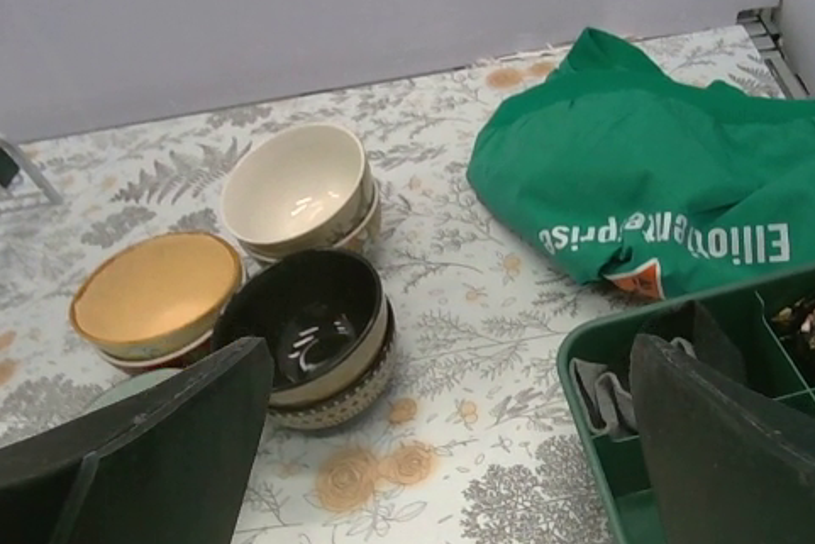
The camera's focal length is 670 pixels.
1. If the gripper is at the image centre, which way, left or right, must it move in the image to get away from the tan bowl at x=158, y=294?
right
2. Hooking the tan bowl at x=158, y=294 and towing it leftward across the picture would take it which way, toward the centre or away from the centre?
away from the centre
